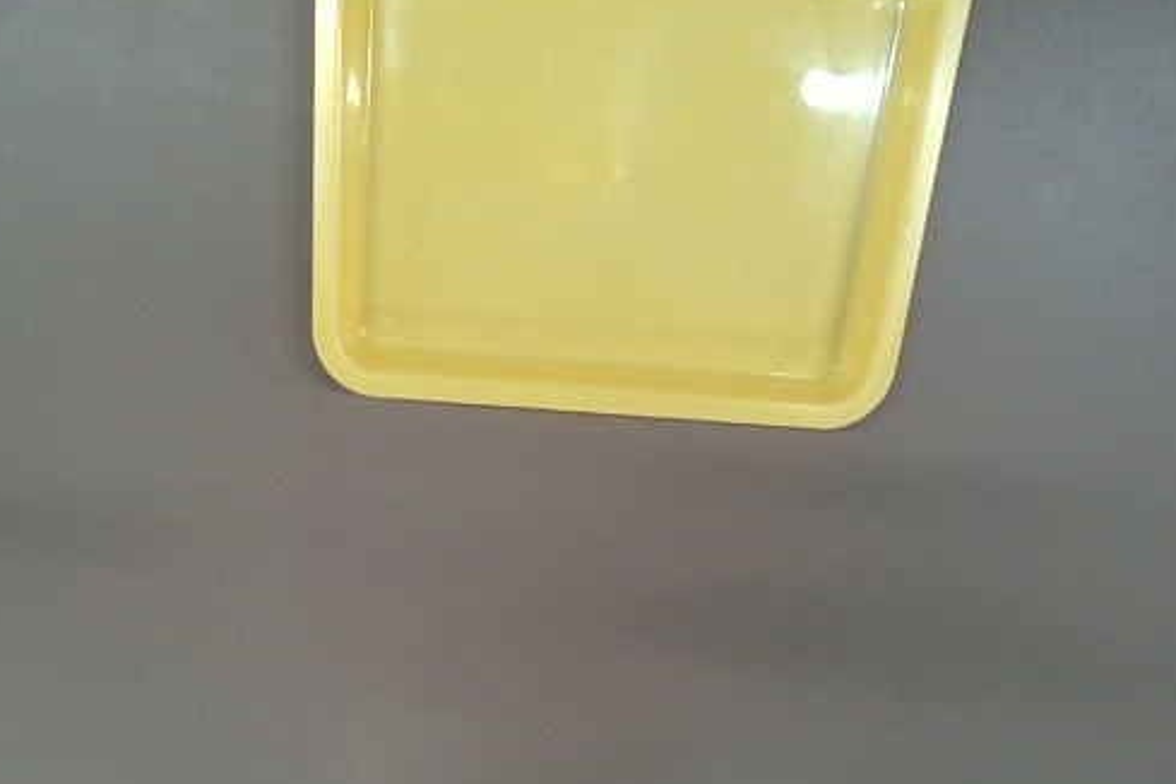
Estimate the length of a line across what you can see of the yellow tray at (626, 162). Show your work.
True size ≈ 33.2 cm
Opposite edges: (317, 174), (932, 180)
Apparent size = √((932 - 317)² + (180 - 174)²) = 615 px
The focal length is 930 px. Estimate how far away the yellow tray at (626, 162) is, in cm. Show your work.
Distance from the camera = focal length × true size / apparent size = 930 × 33.2 / 615 = 50.2 cm
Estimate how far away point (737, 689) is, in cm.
62.7
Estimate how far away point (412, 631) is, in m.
0.61
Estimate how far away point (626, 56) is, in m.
0.50
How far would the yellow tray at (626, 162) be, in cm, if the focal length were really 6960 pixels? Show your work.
Distance from the camera = focal length × true size / apparent size = 6960 × 33.2 / 615 = 375.7 cm
